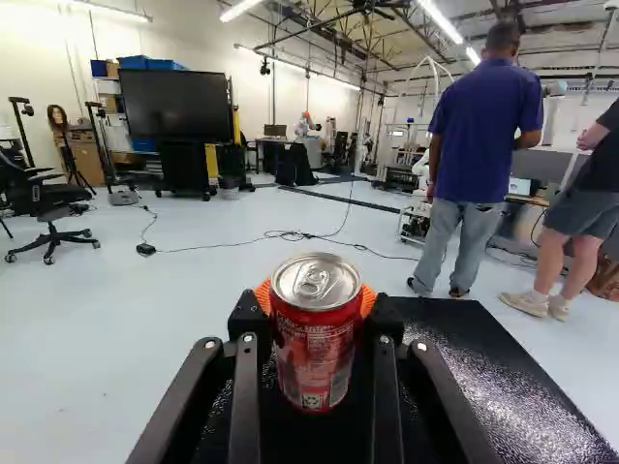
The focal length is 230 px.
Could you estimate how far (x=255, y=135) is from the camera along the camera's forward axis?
22.714 feet

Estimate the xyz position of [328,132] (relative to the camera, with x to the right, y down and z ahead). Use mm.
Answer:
(646, -3293, 7834)

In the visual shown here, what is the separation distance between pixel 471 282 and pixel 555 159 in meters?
1.739

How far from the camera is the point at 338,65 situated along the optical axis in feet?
23.917

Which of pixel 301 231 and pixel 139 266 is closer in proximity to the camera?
pixel 139 266

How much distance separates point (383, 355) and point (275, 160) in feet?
23.414

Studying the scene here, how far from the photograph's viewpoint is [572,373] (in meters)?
1.164

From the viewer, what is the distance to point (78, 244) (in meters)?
2.327

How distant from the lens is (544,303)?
161.5cm

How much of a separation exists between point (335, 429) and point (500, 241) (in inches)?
122.05

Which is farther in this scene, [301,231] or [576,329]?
[301,231]

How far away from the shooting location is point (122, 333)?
52.17 inches

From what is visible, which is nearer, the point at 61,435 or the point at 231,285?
the point at 61,435

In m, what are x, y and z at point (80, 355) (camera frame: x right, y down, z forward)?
(-1.172, 0.636, 1.168)

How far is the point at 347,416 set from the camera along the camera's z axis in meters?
0.292

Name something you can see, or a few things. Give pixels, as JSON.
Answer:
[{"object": "red drink can", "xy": [314, 340]}]

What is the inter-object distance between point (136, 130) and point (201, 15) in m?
3.493

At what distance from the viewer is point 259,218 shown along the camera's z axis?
132.71 inches
